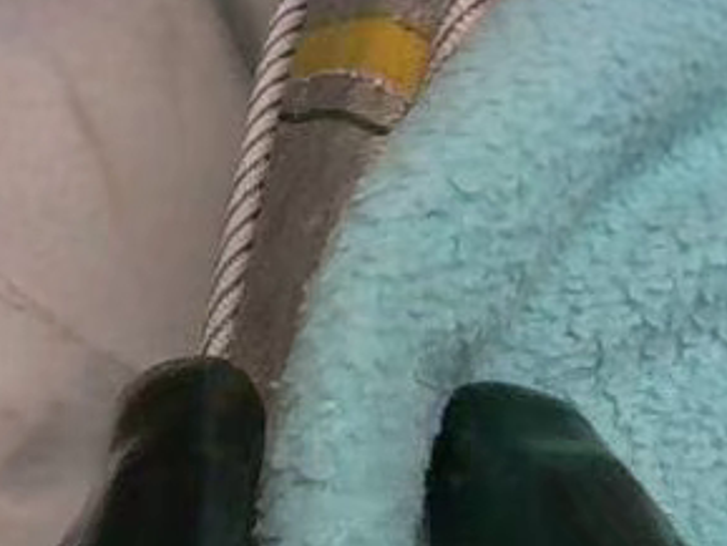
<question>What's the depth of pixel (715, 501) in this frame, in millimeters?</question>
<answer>96 millimeters</answer>
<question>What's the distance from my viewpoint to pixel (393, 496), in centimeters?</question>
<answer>7.7 centimeters</answer>
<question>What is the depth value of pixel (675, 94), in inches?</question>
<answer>4.0 inches</answer>
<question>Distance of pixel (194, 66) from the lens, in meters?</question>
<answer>0.691 meters</answer>
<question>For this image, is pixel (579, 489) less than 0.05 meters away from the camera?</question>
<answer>No</answer>
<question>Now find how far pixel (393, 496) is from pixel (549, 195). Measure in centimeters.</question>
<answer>3.2 centimeters</answer>
